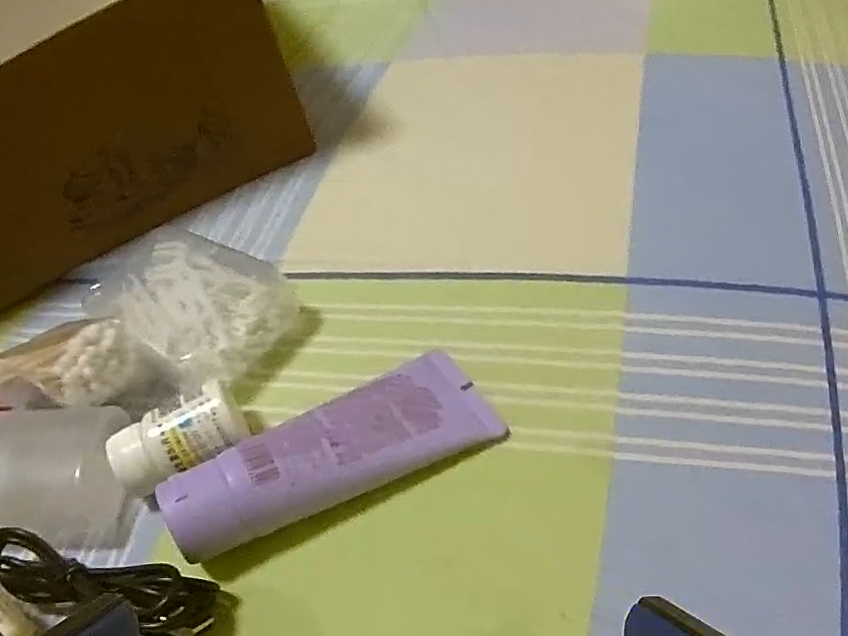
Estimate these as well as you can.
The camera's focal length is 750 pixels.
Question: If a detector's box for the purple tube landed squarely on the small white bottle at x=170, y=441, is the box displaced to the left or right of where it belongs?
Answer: left

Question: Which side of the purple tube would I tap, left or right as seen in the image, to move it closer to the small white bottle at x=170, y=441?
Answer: right

